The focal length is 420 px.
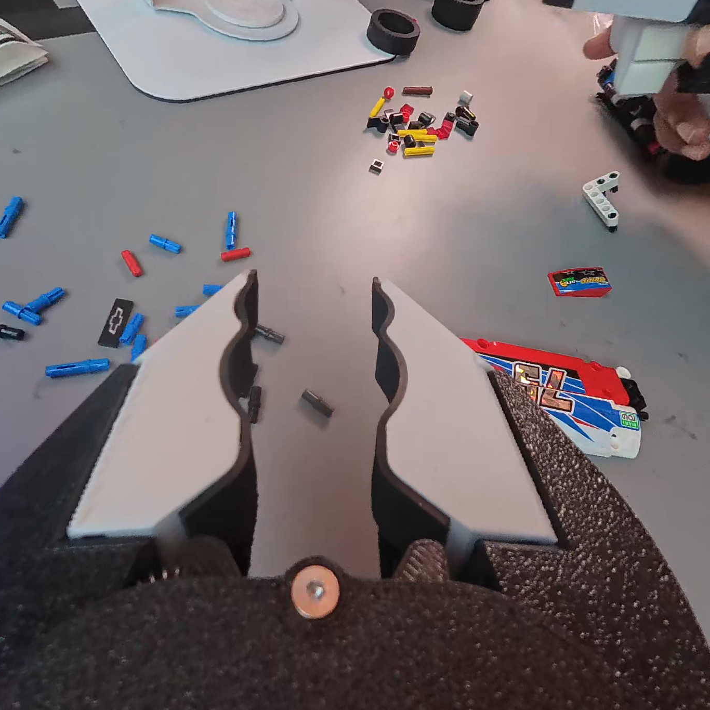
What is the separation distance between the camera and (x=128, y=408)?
8.1cm

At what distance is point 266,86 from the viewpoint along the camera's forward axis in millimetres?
281

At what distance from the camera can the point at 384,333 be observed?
106 millimetres

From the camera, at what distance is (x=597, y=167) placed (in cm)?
33.7

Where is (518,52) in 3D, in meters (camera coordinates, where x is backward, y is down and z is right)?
(-0.389, -0.289, 0.154)

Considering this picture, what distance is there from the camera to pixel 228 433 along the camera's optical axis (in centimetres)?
7.8

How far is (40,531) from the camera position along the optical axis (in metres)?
0.060

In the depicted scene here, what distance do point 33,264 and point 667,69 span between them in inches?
13.29

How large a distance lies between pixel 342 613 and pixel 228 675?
14 millimetres

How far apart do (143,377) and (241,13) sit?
336 mm

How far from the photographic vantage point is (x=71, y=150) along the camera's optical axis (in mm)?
216

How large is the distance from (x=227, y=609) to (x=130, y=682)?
11 mm

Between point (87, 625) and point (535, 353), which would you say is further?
point (535, 353)

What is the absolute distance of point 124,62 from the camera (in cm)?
25.0

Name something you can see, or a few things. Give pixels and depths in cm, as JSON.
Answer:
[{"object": "red stickered panel", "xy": [565, 391], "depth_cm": 22.1}, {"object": "grey desk", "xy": [198, 158], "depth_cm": 23.8}]

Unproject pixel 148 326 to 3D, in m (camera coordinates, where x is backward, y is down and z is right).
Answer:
(-0.188, -0.014, -0.098)

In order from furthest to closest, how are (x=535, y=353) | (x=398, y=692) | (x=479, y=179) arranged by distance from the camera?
(x=479, y=179) → (x=535, y=353) → (x=398, y=692)
